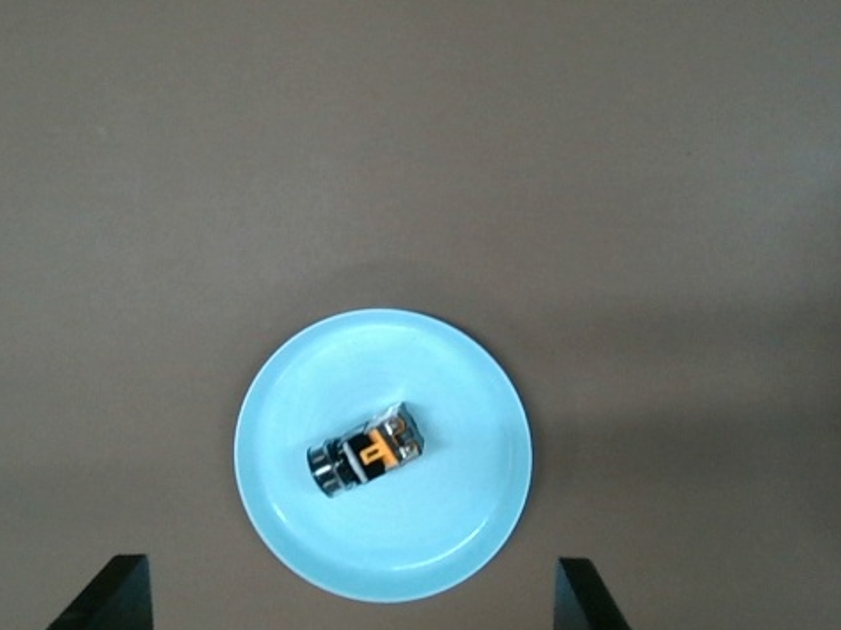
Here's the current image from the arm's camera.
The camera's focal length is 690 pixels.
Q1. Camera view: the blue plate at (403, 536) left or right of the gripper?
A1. right

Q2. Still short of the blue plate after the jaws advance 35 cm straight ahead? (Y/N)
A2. N

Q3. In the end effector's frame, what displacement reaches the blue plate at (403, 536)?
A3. right by 1.5 cm, down by 9.3 cm, forward by 27.5 cm

